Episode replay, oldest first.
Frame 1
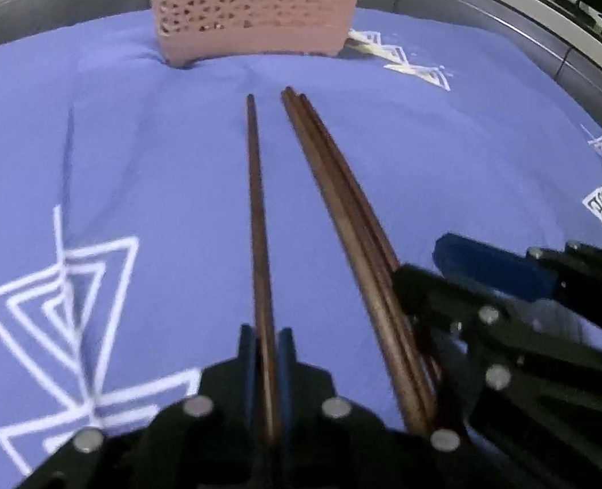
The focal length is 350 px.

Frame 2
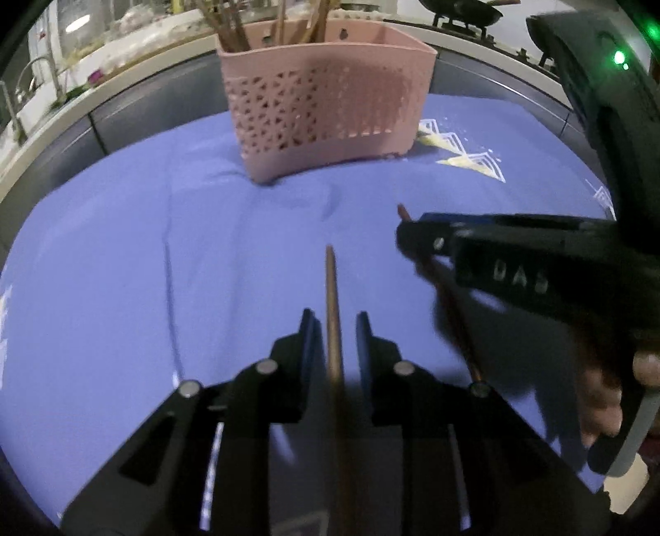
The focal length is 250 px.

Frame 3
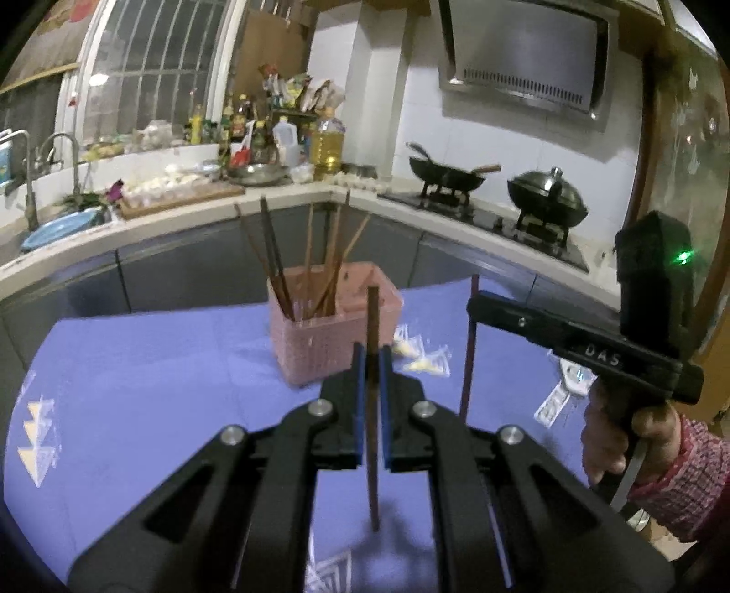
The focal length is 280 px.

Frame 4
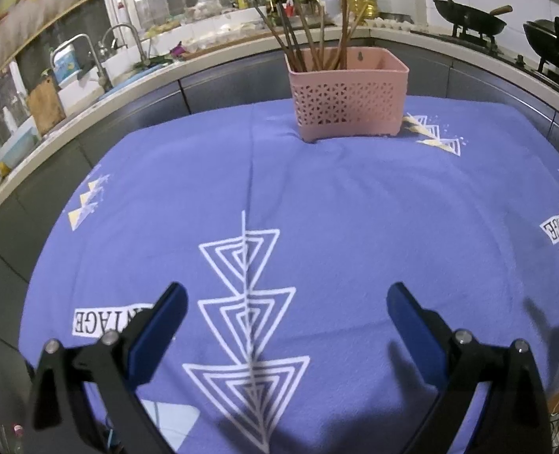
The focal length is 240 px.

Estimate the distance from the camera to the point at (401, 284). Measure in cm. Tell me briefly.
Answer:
Roughly 10.1 cm from the viewpoint.
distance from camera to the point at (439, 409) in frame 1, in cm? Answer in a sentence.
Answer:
The camera is 11.7 cm from the point at (439, 409) in frame 1.
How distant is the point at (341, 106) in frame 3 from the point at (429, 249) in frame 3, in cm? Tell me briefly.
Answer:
Around 88.3 cm.
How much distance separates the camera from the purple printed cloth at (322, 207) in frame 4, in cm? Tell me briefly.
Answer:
Somewhere near 25.4 cm.
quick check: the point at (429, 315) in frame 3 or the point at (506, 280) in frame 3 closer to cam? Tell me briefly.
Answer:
Looks like the point at (429, 315) in frame 3.
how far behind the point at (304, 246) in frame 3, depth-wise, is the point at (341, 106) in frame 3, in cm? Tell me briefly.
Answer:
15.6 cm more distance.
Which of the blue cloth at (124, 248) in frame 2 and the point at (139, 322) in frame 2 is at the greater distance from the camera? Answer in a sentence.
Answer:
The blue cloth at (124, 248) in frame 2 is the more distant one.
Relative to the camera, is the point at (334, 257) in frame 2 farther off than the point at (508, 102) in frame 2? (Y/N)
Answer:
N.
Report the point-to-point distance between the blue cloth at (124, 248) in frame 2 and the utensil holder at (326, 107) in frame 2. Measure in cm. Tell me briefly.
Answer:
Straight line: 18.8 cm.
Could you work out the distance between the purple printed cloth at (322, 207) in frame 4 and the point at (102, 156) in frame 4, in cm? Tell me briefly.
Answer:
Close to 75.2 cm.
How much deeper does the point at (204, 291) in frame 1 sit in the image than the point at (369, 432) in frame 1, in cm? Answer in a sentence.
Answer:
That's about 6.7 cm.
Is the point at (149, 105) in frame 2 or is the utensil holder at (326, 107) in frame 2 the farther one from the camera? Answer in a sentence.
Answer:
The point at (149, 105) in frame 2 is the more distant one.
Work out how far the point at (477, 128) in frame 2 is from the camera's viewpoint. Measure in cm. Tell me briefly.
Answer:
About 29.2 cm.
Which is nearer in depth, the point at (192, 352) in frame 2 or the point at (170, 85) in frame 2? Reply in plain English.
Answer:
The point at (192, 352) in frame 2, by the look of it.
